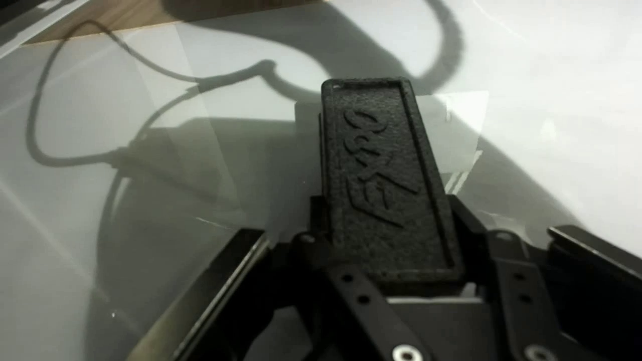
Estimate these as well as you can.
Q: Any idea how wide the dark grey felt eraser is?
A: Roughly 4.9 centimetres.
